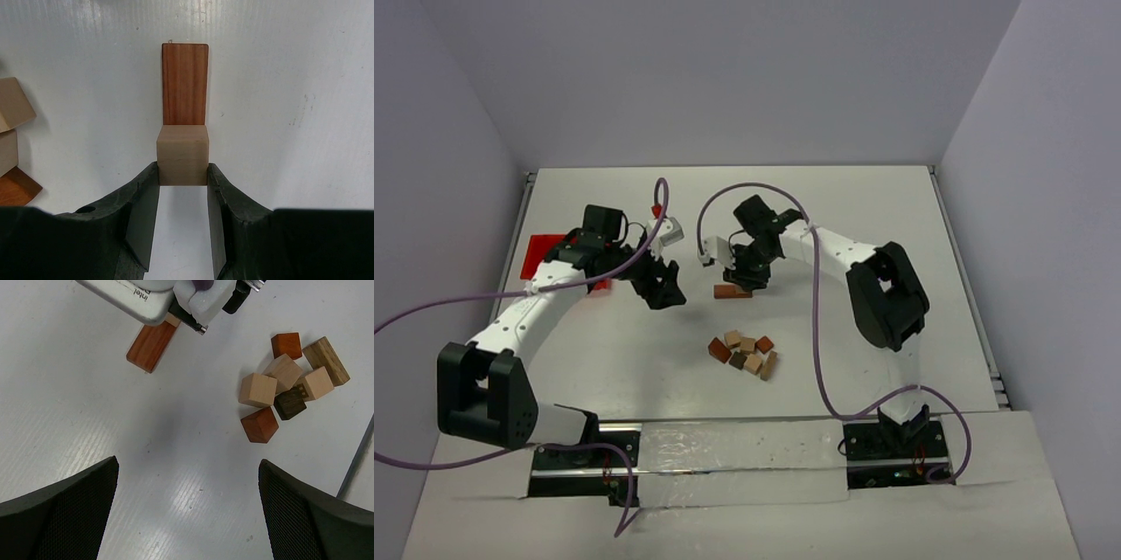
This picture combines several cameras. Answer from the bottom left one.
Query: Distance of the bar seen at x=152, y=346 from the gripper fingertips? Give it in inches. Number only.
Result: 6.6
